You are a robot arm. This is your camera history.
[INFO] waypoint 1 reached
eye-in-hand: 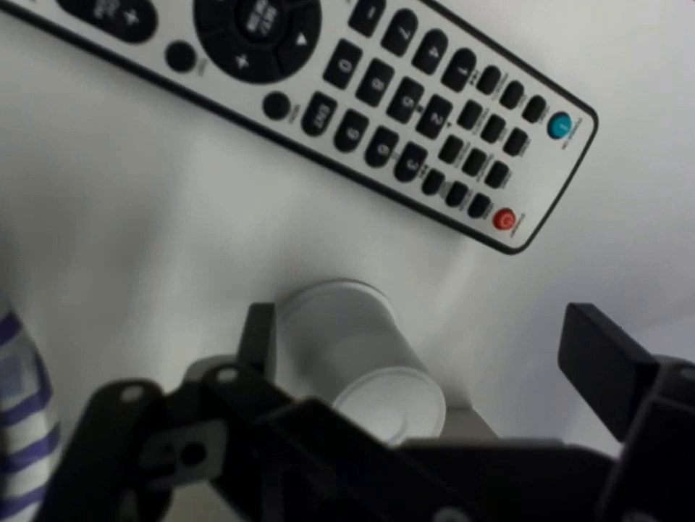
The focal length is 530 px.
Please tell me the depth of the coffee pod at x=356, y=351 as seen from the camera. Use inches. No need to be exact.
That's 6 in.
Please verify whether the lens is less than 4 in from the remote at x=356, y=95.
No.
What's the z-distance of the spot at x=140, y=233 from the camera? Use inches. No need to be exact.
Estimated at 6 in.
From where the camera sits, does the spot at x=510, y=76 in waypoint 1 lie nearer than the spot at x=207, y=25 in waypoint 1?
No.
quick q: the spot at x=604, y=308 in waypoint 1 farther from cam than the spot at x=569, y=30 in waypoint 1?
Yes.
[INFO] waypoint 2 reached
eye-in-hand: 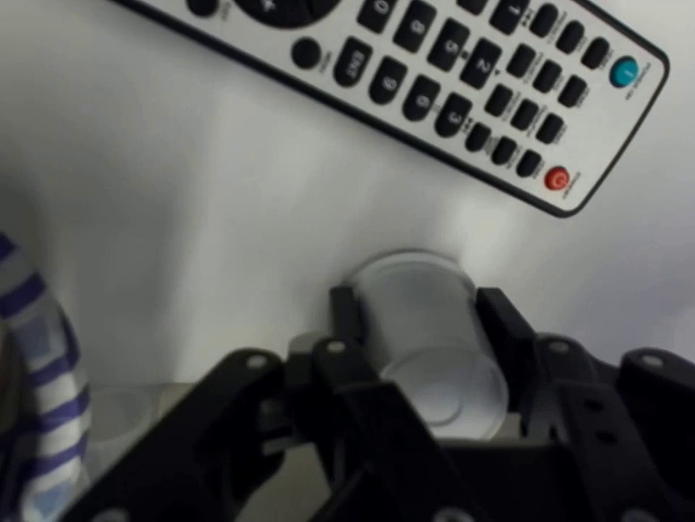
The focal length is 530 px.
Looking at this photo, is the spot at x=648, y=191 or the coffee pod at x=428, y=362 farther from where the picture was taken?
The spot at x=648, y=191 is farther.
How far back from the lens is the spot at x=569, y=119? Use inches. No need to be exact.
Approximately 6 in.
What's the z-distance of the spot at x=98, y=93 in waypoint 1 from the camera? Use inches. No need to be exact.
Approximately 5 in.
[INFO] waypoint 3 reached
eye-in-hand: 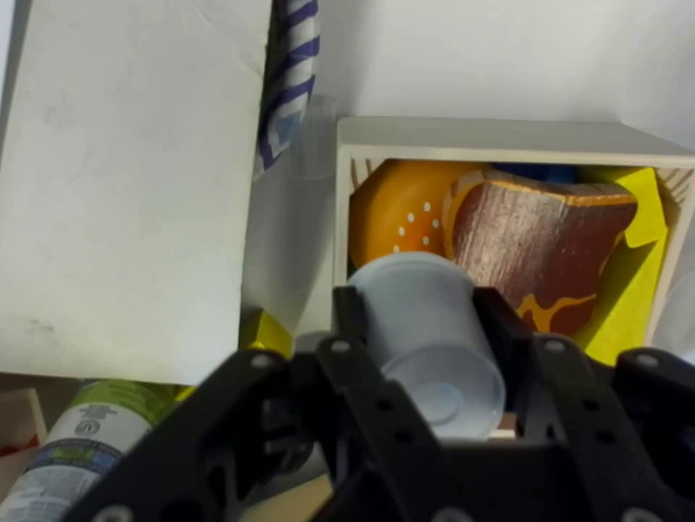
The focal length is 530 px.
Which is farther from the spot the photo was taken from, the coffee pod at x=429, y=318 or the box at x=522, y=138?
The box is the farther one.
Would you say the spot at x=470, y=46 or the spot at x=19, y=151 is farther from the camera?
That's the spot at x=470, y=46.
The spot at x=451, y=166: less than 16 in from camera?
Yes.
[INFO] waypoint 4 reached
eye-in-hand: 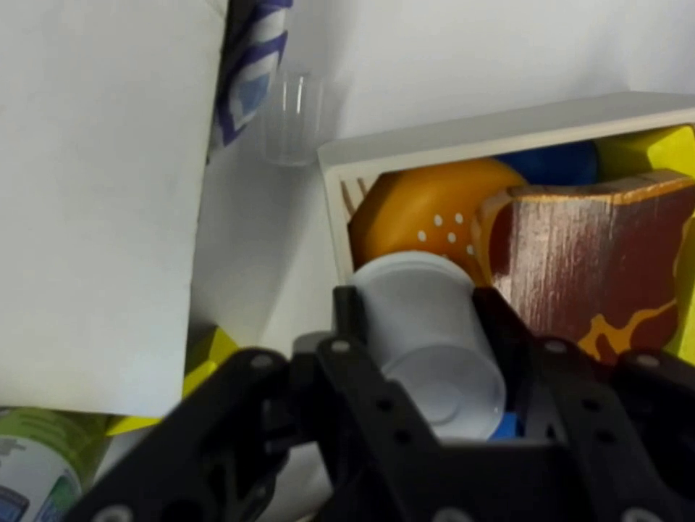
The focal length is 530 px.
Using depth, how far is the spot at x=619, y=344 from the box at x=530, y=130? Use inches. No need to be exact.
I'd say 3 in.
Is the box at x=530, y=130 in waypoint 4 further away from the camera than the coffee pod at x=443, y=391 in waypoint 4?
Yes.
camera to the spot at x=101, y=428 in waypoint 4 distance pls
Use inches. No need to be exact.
Somewhere near 9 in.
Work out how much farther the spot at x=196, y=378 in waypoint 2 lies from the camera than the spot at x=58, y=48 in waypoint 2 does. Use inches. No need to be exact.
2 in, approximately.
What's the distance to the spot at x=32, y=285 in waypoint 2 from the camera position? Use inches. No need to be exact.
Around 5 in.
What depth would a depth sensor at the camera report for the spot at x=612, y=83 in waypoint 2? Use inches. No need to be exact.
About 6 in.
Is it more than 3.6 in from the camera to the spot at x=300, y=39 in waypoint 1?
Yes.
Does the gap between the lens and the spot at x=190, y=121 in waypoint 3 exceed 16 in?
No.
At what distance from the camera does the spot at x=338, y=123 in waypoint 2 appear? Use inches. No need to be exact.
Its depth is about 6 in.
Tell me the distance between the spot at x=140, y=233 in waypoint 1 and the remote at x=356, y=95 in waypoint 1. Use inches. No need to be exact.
3 in
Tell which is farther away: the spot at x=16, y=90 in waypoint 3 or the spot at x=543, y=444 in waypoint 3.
Probably the spot at x=16, y=90 in waypoint 3.
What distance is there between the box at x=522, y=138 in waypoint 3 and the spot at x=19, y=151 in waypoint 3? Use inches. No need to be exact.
Approximately 8 in.
